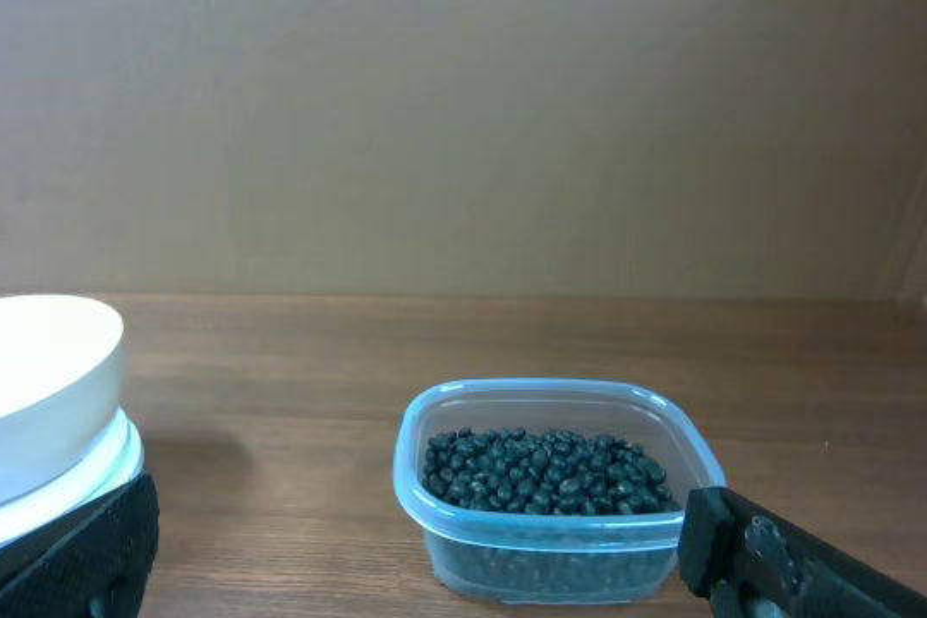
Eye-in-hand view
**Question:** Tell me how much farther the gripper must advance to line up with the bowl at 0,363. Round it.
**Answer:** 0.26 m.

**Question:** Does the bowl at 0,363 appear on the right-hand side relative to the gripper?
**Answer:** No.

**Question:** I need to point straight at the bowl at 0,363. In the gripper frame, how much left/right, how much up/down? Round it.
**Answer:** 0.30 m left, then 0.12 m down.

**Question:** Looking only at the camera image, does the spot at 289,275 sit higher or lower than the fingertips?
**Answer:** Higher.

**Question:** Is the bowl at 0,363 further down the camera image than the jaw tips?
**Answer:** No.

